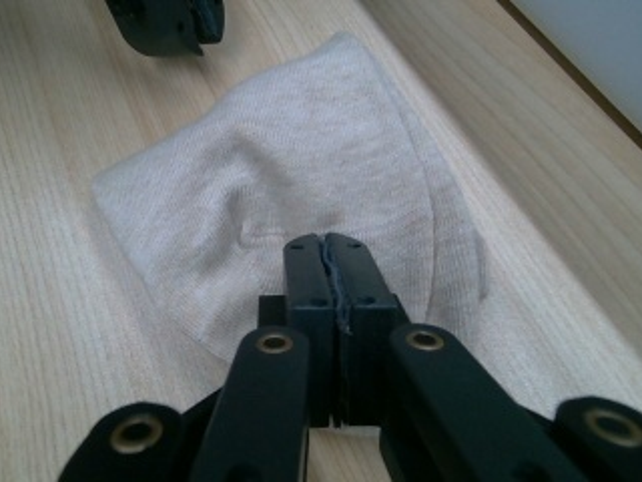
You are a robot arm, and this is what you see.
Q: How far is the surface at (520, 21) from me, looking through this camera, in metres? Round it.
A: Roughly 0.16 metres
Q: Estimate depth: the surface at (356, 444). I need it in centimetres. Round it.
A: Roughly 10 centimetres
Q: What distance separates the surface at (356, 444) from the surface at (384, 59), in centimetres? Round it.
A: Roughly 12 centimetres
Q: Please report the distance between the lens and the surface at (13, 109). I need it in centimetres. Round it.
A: Roughly 14 centimetres
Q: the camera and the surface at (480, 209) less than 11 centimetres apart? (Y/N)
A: N
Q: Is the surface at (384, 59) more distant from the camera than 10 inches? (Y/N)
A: N
